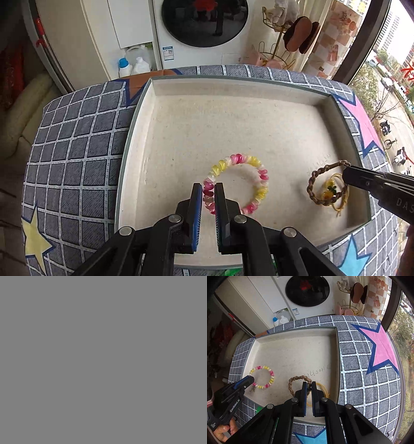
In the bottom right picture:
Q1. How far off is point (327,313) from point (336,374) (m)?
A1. They're about 1.081 m apart.

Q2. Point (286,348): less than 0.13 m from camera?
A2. No.

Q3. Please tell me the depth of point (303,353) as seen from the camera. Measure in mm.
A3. The depth is 201 mm.

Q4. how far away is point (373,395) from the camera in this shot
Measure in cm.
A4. 12.3 cm.

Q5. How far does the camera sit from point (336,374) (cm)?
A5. Maybe 15.3 cm.

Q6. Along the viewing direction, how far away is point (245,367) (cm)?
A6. Around 21.8 cm.

